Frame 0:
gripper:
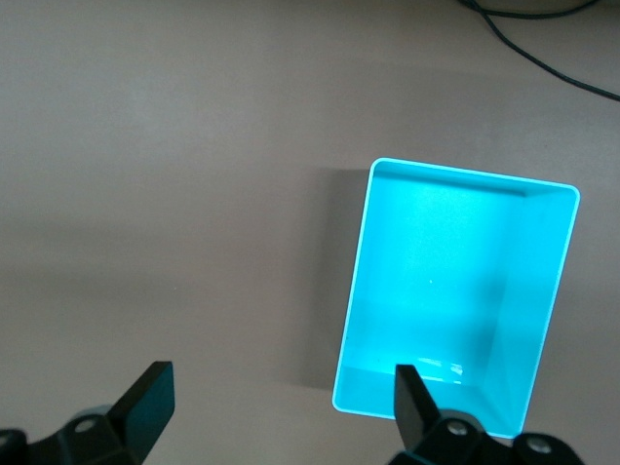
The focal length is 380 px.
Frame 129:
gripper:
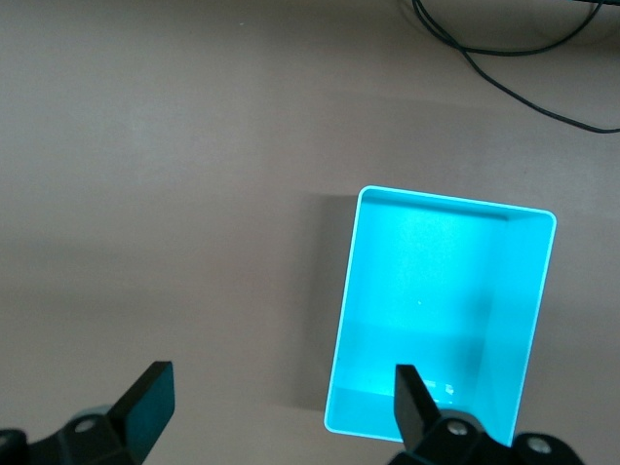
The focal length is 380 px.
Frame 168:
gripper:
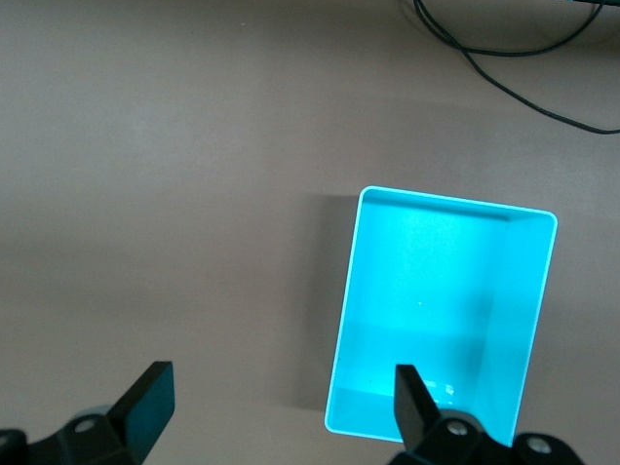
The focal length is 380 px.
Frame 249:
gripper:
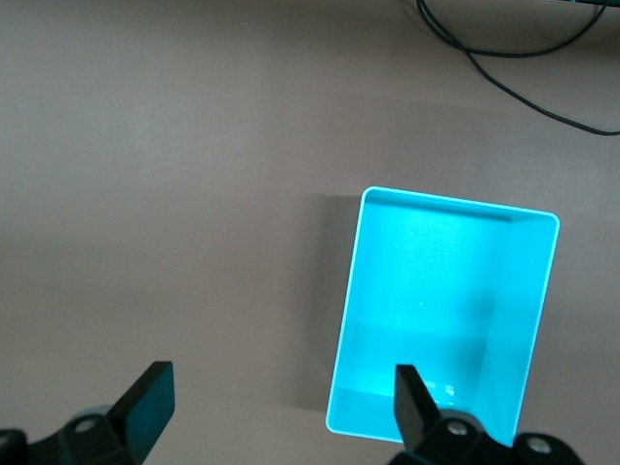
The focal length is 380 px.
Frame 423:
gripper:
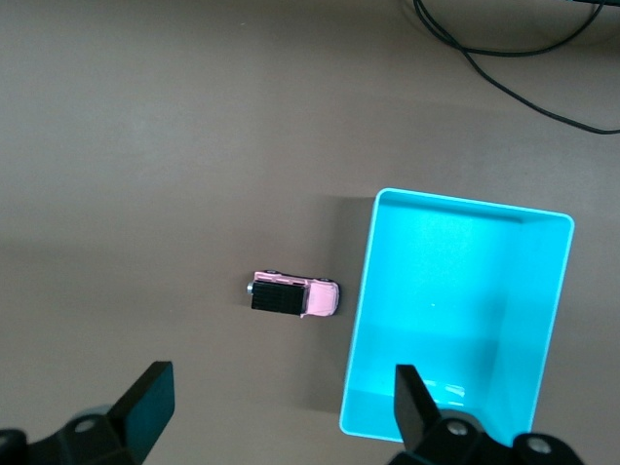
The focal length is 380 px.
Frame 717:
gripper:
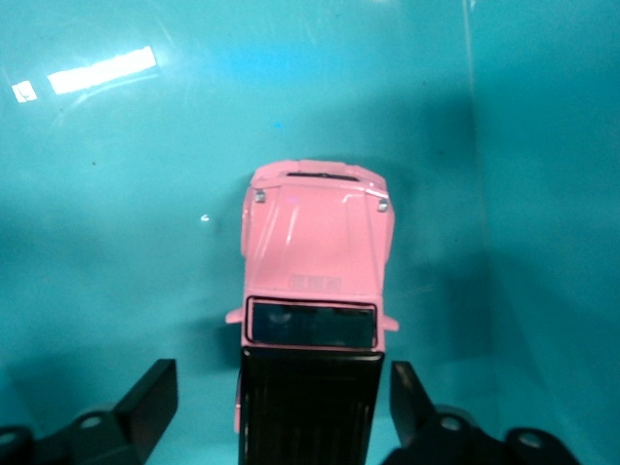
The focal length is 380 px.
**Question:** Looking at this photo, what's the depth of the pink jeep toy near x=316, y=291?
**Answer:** 0.130 m

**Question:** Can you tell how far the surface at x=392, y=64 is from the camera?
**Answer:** 0.139 m

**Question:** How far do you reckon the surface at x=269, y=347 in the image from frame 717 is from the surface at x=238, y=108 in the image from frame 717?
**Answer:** 0.087 m

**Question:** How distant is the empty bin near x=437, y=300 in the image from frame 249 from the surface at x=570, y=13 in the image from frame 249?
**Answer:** 0.436 m

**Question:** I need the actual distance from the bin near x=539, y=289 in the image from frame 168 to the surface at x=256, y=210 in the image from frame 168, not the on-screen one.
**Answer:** 0.385 m

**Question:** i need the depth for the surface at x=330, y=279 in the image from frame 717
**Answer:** 0.132 m

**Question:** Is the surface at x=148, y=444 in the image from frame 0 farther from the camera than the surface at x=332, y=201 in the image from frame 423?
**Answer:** No

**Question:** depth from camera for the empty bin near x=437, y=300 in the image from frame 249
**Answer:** 0.550 m

